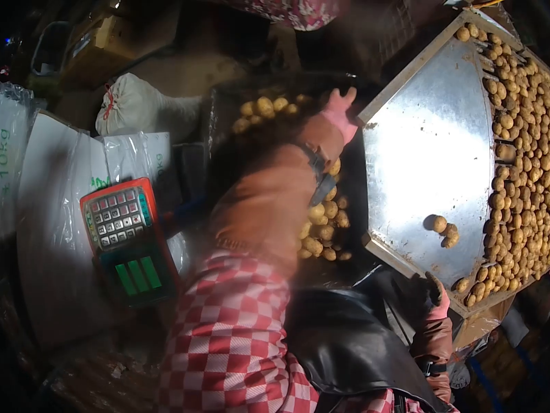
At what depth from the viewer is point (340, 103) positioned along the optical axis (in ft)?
1.241

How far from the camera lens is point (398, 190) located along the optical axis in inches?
16.90

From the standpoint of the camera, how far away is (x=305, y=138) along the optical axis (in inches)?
13.44

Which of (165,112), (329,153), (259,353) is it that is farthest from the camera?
(165,112)

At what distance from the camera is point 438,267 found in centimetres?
45.3

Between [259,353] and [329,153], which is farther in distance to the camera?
[329,153]

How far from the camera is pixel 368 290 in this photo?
1.835ft

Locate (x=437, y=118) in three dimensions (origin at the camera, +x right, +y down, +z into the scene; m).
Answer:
(0.390, -0.216, 0.366)

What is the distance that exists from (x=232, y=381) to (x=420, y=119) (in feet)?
1.825

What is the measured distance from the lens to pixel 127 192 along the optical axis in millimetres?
310

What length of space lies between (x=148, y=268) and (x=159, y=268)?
2.4 cm

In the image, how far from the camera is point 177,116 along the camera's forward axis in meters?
0.958

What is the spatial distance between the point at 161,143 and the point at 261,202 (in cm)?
51.5

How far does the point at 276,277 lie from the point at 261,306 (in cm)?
3.7

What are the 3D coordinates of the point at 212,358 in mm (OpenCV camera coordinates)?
(-44, 104, 113)

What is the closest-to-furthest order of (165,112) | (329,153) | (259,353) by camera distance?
(259,353), (329,153), (165,112)

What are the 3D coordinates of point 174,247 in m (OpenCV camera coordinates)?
(-0.289, 0.116, 0.550)

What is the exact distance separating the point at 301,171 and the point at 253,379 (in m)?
0.245

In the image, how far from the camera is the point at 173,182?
2.045 ft

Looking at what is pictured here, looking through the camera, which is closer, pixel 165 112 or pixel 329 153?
pixel 329 153

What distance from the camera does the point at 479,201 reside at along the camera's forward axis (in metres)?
0.390

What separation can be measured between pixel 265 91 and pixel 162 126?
662 mm
